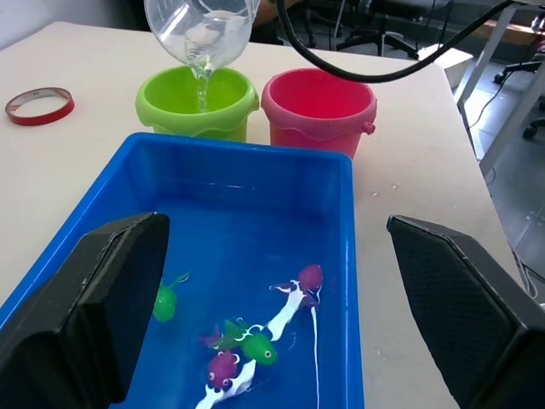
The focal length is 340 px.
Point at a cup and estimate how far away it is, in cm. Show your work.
Location: (176, 118)
Opposite edges: (137, 94), (258, 107)
Size in pixels = sqrt((258 - 137)**2 + (107 - 94)**2) = 122 px
Actual size ~ 11.5 cm
Distance from the camera = focal length * actual size / size in pixels = 340 * 11.5 / 122 = 32.0 cm
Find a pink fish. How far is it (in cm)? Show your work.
Location: (222, 366)
Opposite edges: (210, 361), (233, 375)
Size in pixels = sqrt((233 - 210)**2 + (375 - 361)**2) = 27 px
Actual size ~ 1.8 cm
Distance from the camera = focal length * actual size / size in pixels = 340 * 1.8 / 27 = 22.7 cm
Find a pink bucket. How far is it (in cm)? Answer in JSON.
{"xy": [317, 110], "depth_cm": 38.3}
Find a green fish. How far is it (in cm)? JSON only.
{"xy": [256, 345], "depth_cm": 22.5}
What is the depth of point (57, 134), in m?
0.44
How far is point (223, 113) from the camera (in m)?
0.30
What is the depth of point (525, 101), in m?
1.11
